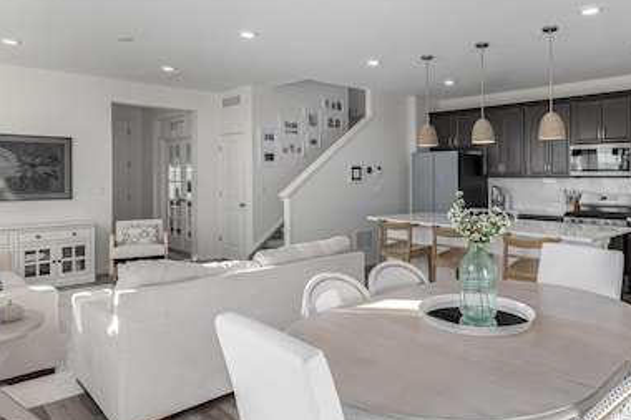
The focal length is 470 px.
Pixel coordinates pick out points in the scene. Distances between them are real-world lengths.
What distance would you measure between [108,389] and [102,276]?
425 cm

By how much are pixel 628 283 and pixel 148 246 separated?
595 cm

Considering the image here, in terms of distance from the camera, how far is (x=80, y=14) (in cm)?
385

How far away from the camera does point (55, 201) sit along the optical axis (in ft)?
20.9

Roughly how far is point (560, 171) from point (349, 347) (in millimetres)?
5218

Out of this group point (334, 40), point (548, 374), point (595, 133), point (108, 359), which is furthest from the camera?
point (595, 133)

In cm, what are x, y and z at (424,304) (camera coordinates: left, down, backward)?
(-50, 43, -211)

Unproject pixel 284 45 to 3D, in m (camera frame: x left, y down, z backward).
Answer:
(0.27, -1.60, -4.56)

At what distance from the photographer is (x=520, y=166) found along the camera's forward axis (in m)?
6.18

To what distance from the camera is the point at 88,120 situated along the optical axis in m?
6.51

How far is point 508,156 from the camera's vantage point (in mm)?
6325

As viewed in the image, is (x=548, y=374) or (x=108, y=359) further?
(x=108, y=359)

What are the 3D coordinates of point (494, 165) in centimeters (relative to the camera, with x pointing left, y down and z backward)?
(-264, -66, -655)

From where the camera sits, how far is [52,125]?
20.6ft

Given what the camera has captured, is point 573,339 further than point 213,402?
No

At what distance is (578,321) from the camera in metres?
1.79

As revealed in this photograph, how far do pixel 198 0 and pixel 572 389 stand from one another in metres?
3.34

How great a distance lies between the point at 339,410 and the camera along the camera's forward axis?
1099 millimetres

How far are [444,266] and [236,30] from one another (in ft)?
9.33

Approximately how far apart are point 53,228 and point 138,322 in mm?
4011

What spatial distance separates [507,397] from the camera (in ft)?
4.10

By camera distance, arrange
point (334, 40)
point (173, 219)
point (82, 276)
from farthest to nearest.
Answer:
point (173, 219), point (82, 276), point (334, 40)

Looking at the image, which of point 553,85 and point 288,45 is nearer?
point 288,45
